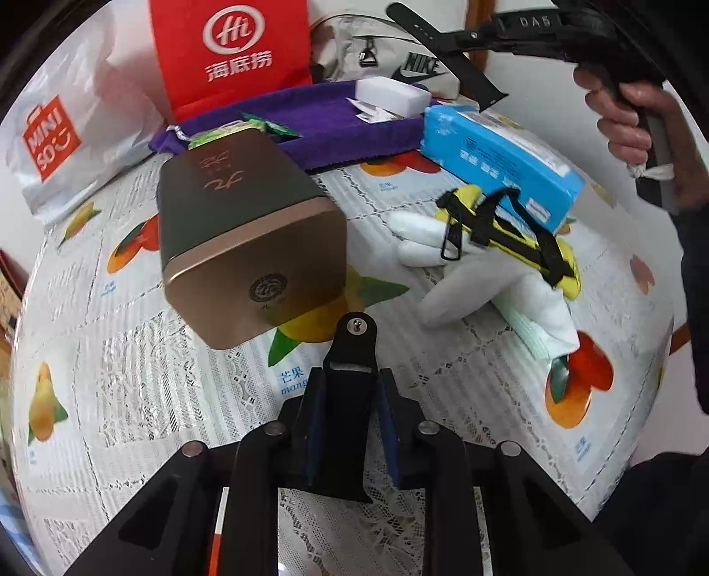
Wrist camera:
Prompt: From the blue wipes pack @ [501, 154], how far is pixel [160, 285]? No need to be exact. Reply in plain English.
Response: My estimate is 28 centimeters.

Prompt: Looking at this photo, would you say the white glove @ [465, 274] is nearer to the camera than the blue wipes pack @ [501, 154]?
Response: yes

Prompt: How far does the camera sit from pixel [203, 453]? No need to be exact. Reply in plain English.
Response: It's about 6 centimeters away.

Prompt: What's the as-the-crow-flies distance from pixel [462, 427] to the white glove @ [465, 274]? No need to be exact. Reply in plain English.
Response: Close to 8 centimeters.

